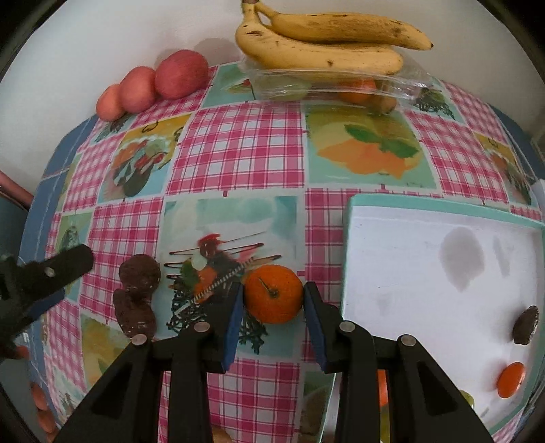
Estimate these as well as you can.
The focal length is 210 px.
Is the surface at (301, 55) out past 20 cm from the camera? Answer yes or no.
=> No.
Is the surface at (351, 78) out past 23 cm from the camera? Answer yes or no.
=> No.
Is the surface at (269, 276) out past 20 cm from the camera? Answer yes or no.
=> No.
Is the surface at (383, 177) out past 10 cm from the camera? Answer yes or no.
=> Yes.
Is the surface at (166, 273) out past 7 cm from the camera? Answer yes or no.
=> Yes.
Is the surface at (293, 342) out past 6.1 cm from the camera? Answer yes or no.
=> Yes.
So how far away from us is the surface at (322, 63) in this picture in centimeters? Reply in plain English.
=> Roughly 12.6 cm from the viewpoint.
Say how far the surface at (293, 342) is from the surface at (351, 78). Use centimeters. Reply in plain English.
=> Best guess: 21.3 cm.
